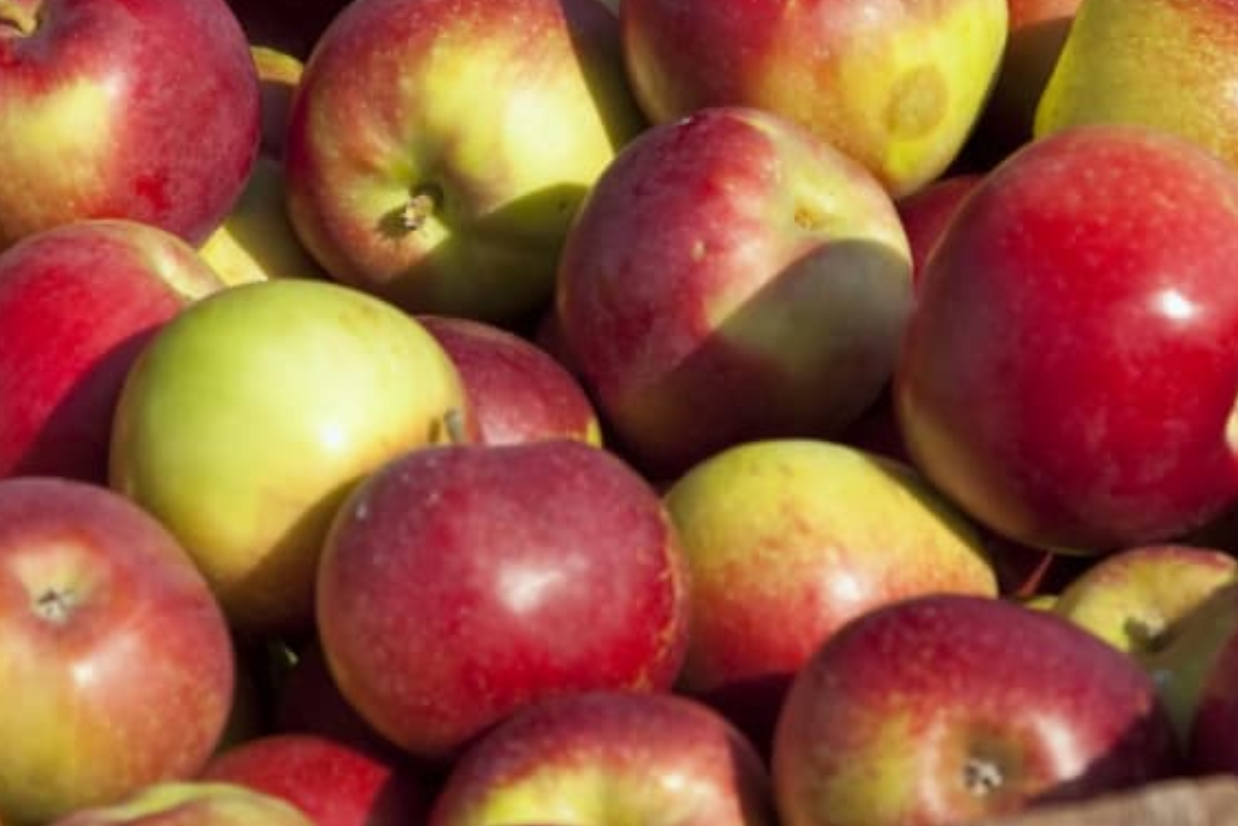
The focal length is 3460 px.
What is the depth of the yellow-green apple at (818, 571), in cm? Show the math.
Edges: (681, 689), (959, 516)
Real size ~ 20.0 cm
Size in pixels = sqrt((959 - 681)**2 + (689 - 516)**2) = 327 px
Distance from the camera = focal length * real size / size in pixels = 3460 * 20.0 / 327 = 211.6 cm
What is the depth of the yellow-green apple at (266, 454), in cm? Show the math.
Edges: (423, 326), (204, 579)
Real size ~ 20.5 cm
Size in pixels = sqrt((423 - 204)**2 + (579 - 326)**2) = 335 px
Distance from the camera = focal length * real size / size in pixels = 3460 * 20.5 / 335 = 211.7 cm
